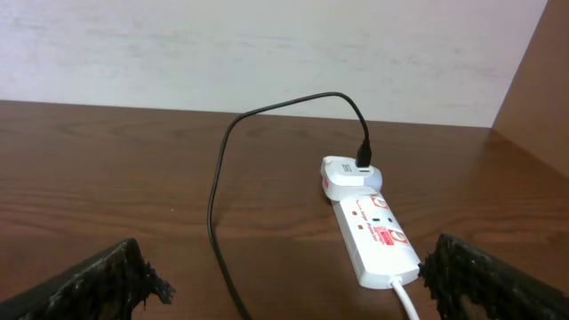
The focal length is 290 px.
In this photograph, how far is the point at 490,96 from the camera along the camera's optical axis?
63.7 cm

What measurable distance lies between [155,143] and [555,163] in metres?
0.716

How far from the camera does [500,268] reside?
0.224 ft

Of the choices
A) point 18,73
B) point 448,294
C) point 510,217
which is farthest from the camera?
point 18,73

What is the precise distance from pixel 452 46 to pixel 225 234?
0.572m

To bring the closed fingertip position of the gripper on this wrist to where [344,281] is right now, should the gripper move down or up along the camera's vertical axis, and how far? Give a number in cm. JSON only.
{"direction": "down", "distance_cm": 8.5}

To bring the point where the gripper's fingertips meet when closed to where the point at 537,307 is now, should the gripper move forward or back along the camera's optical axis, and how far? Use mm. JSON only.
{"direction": "back", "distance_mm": 37}

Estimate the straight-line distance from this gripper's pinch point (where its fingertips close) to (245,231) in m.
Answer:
0.241

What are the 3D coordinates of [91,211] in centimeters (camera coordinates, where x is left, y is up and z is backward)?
(22.3, -6.1, -33.5)

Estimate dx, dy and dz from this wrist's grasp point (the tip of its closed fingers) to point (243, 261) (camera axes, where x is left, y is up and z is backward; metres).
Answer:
(0.039, -0.069, -0.196)

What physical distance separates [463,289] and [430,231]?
0.998ft

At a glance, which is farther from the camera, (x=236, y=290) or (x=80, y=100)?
(x=80, y=100)

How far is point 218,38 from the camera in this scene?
541mm

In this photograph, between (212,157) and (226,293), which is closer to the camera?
(226,293)

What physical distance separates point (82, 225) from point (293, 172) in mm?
273

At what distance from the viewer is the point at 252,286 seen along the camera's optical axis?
0.879ft

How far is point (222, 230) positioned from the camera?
32.6 centimetres

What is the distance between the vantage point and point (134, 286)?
8.7 centimetres

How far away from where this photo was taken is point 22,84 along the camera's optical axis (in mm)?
557

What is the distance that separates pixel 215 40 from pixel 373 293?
49.1 centimetres

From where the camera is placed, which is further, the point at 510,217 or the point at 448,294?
the point at 510,217

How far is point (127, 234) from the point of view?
0.310 metres

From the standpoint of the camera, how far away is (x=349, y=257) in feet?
1.008

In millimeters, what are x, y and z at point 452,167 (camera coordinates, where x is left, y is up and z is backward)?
(-294, -15, -493)

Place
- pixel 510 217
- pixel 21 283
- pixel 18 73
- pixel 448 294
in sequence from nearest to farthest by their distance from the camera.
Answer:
pixel 448 294
pixel 21 283
pixel 510 217
pixel 18 73

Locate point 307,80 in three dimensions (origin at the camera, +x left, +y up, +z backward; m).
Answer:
(-0.052, 0.161, -0.593)

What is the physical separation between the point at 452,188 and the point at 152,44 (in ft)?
1.891
